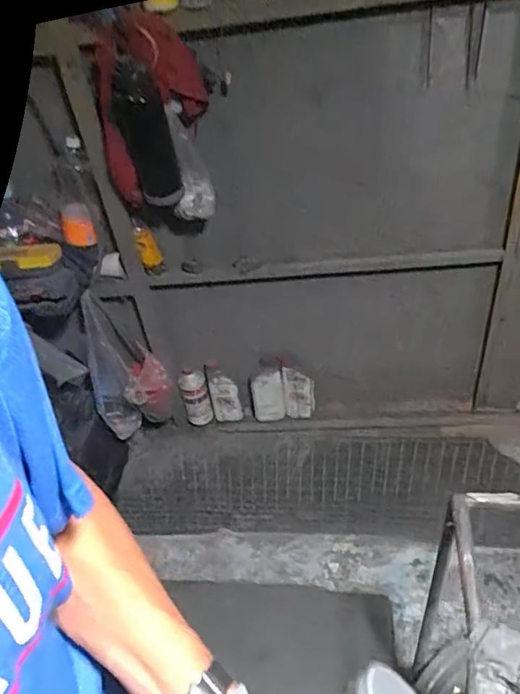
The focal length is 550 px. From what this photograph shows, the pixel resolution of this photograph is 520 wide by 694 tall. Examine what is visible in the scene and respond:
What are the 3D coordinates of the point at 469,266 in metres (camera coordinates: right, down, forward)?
(0.519, -0.200, 1.360)

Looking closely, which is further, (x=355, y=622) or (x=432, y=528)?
(x=432, y=528)

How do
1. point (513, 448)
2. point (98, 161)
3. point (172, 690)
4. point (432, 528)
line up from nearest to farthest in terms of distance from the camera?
point (172, 690)
point (98, 161)
point (432, 528)
point (513, 448)

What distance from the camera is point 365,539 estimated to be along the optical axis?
140.0 centimetres

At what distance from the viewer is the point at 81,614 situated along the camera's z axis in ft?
1.282

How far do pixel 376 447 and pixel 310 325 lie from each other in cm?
41.0

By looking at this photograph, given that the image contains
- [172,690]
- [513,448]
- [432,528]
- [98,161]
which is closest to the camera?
[172,690]

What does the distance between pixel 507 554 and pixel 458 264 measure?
2.350ft

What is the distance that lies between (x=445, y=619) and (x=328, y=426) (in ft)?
1.970

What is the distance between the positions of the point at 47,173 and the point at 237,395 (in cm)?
79.5

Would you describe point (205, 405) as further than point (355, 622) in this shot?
Yes

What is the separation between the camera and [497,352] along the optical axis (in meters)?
1.512

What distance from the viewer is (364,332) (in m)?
1.547

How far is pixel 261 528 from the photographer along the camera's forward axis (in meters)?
1.462

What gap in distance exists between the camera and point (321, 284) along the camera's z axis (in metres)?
1.485

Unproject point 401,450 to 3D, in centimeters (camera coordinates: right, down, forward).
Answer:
(41.0, 30.1, 158.9)

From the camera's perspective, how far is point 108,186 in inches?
47.90

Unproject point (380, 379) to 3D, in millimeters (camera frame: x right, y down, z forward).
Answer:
(357, 97, 1617)

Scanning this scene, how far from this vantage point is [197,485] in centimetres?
157.6

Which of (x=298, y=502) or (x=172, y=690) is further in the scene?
(x=298, y=502)

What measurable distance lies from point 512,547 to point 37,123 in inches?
58.32

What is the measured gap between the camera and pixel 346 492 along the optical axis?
1.535 meters

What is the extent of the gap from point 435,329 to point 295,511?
63.1 centimetres
